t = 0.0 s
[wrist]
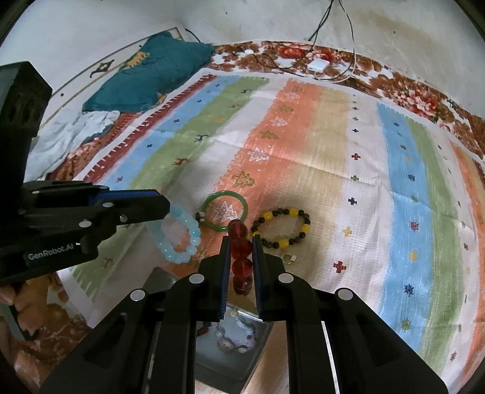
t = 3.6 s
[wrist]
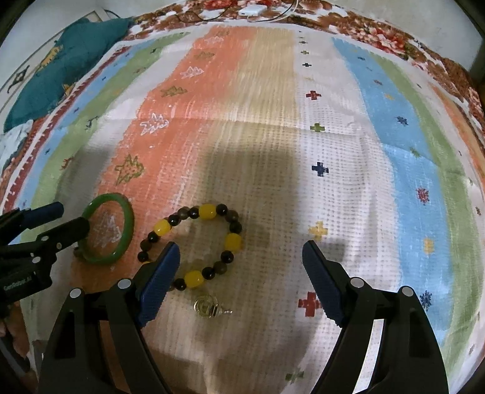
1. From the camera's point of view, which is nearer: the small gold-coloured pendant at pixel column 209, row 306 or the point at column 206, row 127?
small gold-coloured pendant at pixel column 209, row 306
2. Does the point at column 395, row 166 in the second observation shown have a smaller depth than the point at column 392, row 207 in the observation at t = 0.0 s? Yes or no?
Yes.
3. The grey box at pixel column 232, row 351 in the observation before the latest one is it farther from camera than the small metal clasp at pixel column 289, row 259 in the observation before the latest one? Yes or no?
No.
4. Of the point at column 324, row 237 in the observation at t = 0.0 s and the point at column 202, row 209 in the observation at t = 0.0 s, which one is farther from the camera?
point at column 202, row 209 in the observation at t = 0.0 s
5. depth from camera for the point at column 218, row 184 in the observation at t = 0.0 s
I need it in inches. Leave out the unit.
13.2
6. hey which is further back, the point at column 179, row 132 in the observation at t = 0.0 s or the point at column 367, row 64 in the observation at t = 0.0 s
point at column 367, row 64 in the observation at t = 0.0 s
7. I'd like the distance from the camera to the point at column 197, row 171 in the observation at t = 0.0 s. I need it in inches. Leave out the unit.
14.1
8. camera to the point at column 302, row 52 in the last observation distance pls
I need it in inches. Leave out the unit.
11.1
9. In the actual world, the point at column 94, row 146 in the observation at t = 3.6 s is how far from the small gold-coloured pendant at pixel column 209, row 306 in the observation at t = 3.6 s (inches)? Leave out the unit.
9.7
